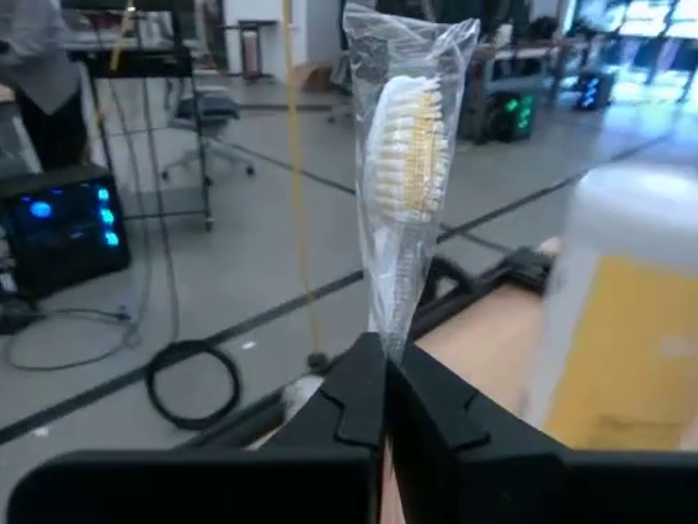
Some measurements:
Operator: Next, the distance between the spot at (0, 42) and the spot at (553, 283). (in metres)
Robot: 2.5m
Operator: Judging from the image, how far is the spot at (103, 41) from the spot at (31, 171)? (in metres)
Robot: 0.7m
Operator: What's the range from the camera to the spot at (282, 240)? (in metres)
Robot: 2.6m
